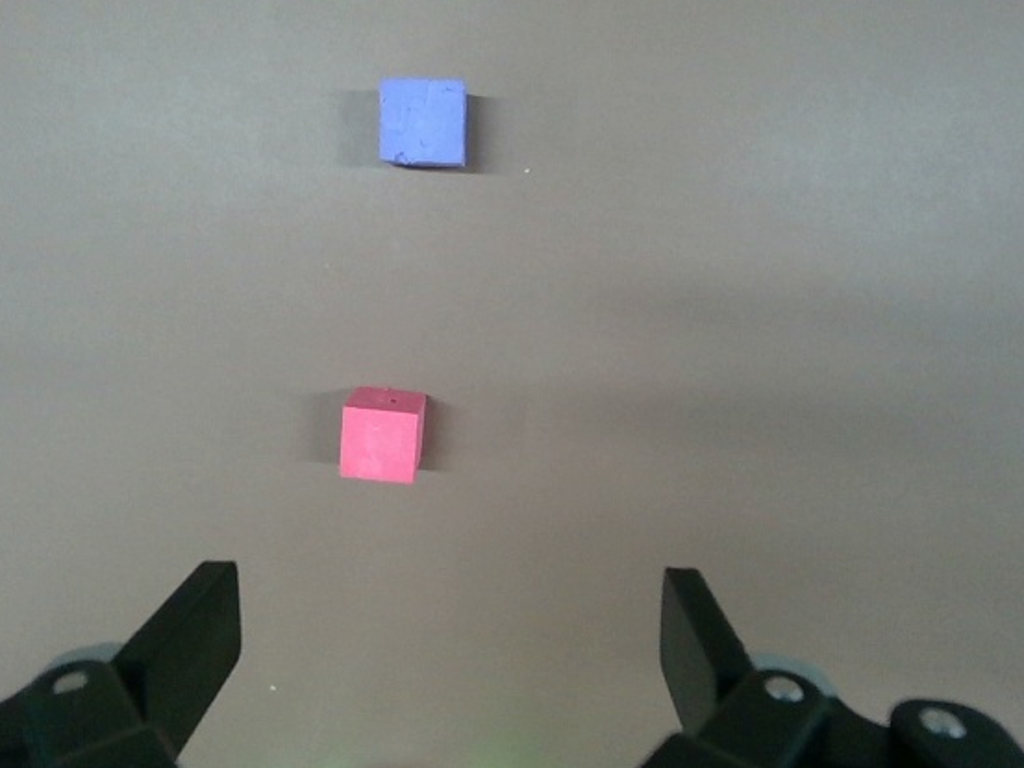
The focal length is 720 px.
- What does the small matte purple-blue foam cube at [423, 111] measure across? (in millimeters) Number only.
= 62
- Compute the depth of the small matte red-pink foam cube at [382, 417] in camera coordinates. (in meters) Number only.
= 0.566
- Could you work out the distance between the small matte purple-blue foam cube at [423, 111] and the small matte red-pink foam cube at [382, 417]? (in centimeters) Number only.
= 23.4
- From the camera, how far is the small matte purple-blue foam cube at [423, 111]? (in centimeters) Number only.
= 51.9
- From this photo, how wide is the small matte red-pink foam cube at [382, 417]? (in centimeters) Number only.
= 6.3
